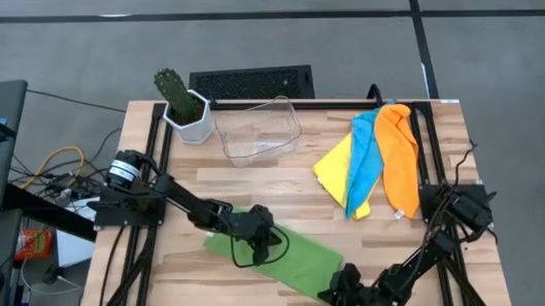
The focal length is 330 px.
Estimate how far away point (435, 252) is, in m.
0.666
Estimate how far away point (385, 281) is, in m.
0.761
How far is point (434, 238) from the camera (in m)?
0.659
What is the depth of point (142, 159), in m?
0.708
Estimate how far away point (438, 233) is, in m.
0.659
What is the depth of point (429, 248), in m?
0.671
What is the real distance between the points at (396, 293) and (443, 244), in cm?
18.4
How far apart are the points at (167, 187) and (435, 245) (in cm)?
56.9
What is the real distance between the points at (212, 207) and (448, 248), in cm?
55.5
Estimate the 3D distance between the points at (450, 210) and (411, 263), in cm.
14.4
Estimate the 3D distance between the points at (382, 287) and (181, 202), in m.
0.509
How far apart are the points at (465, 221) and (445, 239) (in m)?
0.055
